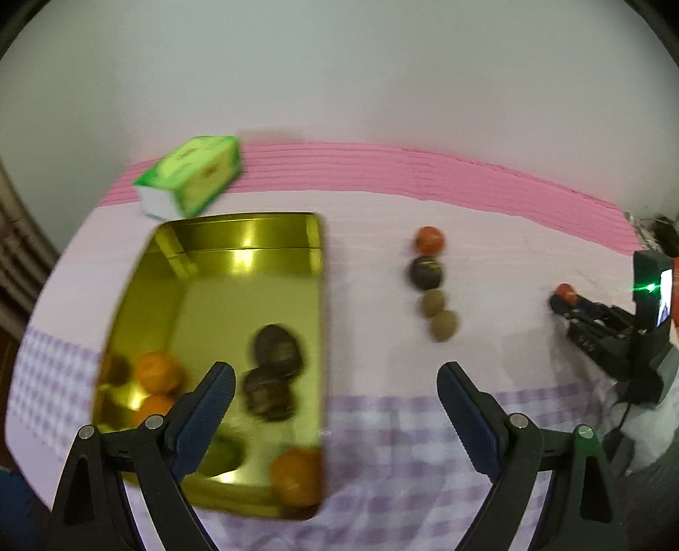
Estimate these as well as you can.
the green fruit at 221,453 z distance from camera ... 14 cm
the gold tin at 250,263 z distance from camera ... 26 cm
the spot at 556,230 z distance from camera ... 34 cm
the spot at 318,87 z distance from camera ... 35 cm
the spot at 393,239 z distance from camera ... 29 cm
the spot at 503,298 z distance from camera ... 25 cm
